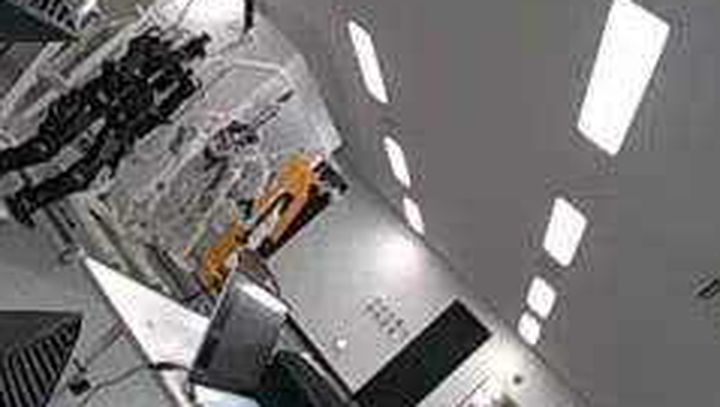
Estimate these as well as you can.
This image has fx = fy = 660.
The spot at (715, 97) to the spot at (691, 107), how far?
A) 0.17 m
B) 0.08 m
A
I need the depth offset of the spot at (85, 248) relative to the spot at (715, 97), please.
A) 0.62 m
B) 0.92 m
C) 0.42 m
B
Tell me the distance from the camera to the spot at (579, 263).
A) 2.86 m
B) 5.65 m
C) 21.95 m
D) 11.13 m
B
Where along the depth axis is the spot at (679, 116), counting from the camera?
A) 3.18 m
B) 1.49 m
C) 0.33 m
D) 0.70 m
A
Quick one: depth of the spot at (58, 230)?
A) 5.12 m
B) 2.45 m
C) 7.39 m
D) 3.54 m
D
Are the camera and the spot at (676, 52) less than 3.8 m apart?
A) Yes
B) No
A
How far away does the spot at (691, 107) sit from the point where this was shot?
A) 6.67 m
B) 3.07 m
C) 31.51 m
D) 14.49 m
B
